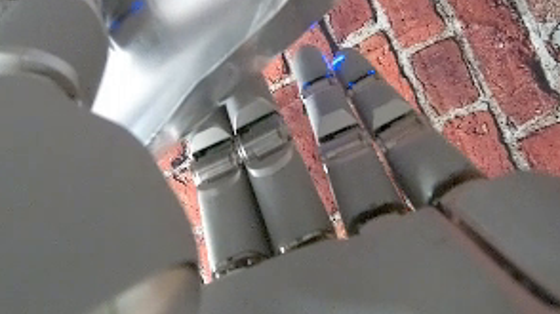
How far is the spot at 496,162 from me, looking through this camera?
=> The spot at 496,162 sits about 56 cm away.
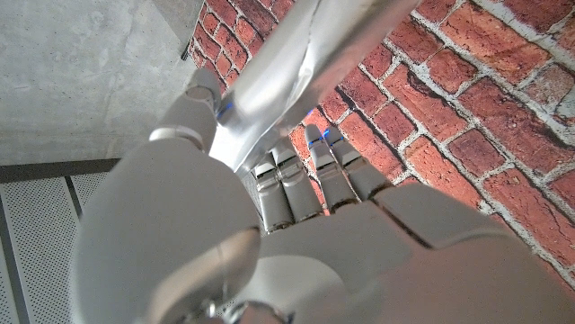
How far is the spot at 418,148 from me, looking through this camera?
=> The spot at 418,148 sits about 45 cm away.
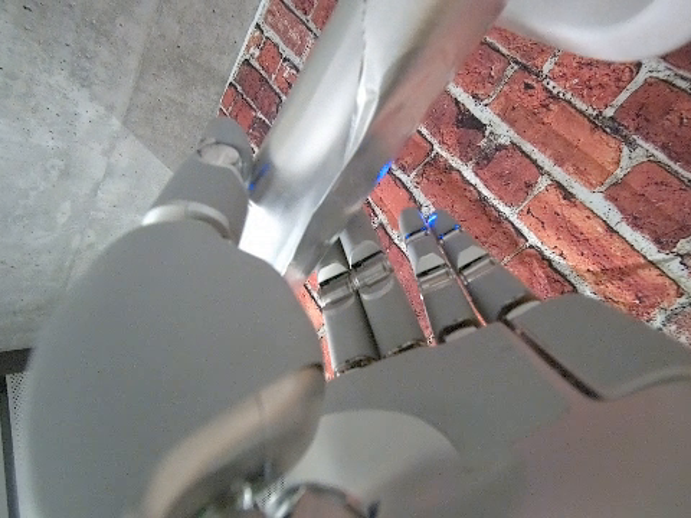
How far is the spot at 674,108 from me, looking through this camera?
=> The spot at 674,108 sits about 33 cm away.
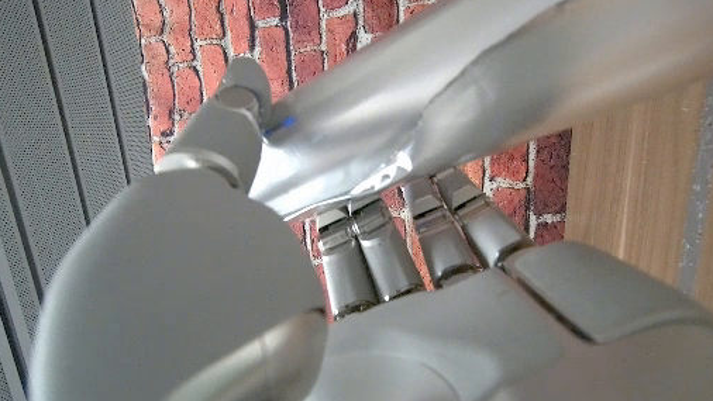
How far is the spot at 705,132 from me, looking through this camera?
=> The spot at 705,132 sits about 24 cm away.
